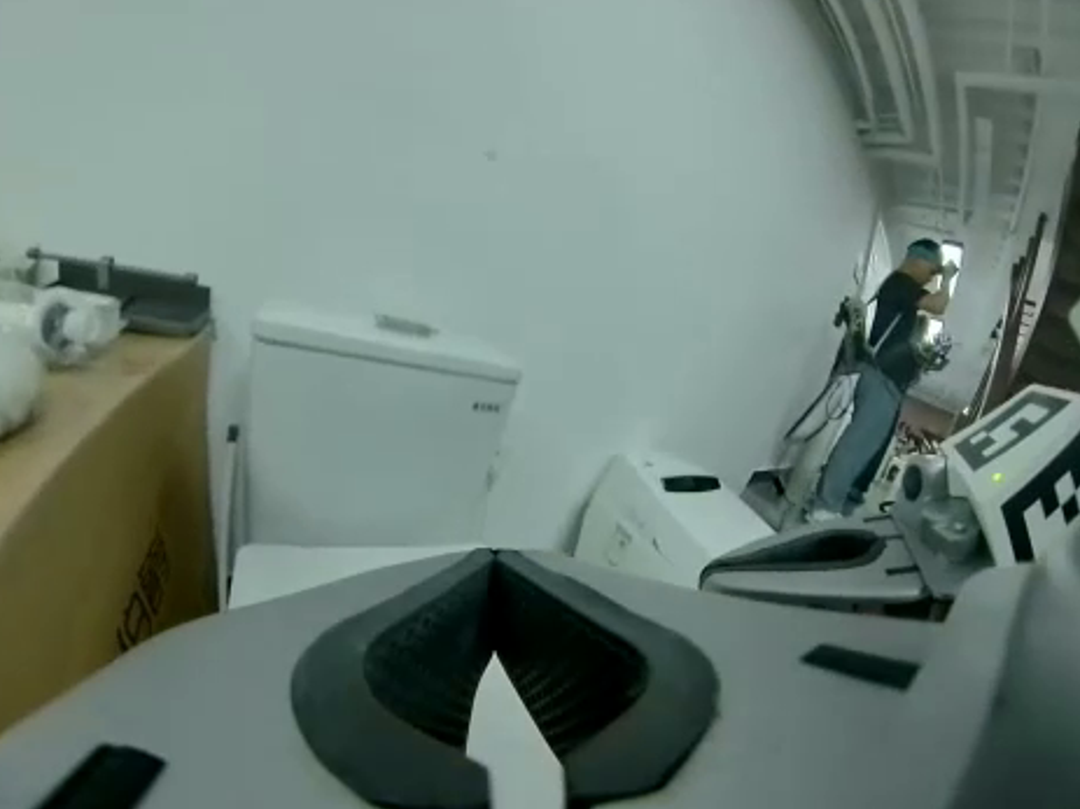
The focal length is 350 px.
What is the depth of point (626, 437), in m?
0.944
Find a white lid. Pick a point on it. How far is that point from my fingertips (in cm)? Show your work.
Where the fingertips would meet: pixel (514, 539), depth ≈ 11.0 cm
White lid: pixel (355, 336), depth ≈ 39.4 cm
Ahead = object depth - fingertip depth = 39.4 - 11.0 = 28.4 cm
Right of the fingertips ≈ -16.5 cm
Down from the fingertips ≈ -10.2 cm
Straight-line distance = sqrt(ahead^2 + right^2 + down^2) = sqrt(28.4^2 + (-16.5)^2 + (-10.2)^2) = 34.4 cm
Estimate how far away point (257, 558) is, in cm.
36.3
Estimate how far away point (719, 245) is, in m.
0.890
